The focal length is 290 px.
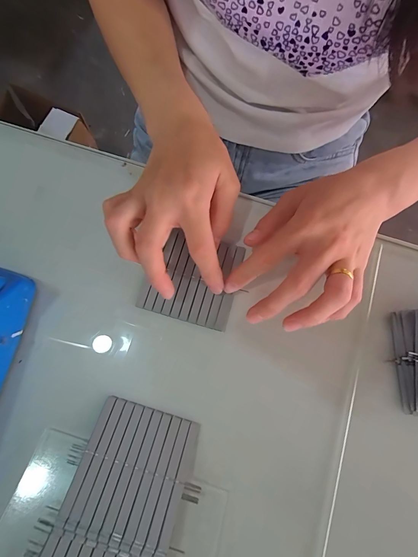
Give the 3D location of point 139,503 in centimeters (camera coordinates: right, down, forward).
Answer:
(-5.0, 16.0, 20.7)

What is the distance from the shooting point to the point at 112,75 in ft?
4.048

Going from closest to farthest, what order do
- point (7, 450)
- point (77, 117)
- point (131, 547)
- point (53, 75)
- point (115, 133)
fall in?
point (131, 547) → point (7, 450) → point (77, 117) → point (115, 133) → point (53, 75)

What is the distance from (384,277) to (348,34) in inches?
7.36

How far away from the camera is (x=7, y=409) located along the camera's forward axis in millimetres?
235

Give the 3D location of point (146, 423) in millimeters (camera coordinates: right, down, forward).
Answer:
(-49, 114, 230)

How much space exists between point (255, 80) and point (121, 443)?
35.9 centimetres

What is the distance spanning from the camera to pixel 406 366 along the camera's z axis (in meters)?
0.234

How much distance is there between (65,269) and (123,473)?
176 millimetres

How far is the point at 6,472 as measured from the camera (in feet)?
0.735

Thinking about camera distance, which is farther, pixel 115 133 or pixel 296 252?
pixel 115 133

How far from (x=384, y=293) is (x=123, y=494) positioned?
0.850 ft

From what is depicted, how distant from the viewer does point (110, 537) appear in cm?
19.8

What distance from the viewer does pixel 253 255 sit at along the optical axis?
23.1cm

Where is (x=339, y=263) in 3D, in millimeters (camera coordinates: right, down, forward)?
(96, -11, 213)

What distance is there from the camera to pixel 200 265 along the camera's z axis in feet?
0.733

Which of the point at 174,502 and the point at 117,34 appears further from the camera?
the point at 117,34

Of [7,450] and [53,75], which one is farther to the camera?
[53,75]

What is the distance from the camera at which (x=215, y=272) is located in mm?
230

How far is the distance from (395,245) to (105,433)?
29.1cm

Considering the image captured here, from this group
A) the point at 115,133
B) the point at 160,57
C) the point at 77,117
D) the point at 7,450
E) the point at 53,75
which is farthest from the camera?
the point at 53,75

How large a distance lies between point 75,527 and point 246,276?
8.37 inches

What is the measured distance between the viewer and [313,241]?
0.215 meters
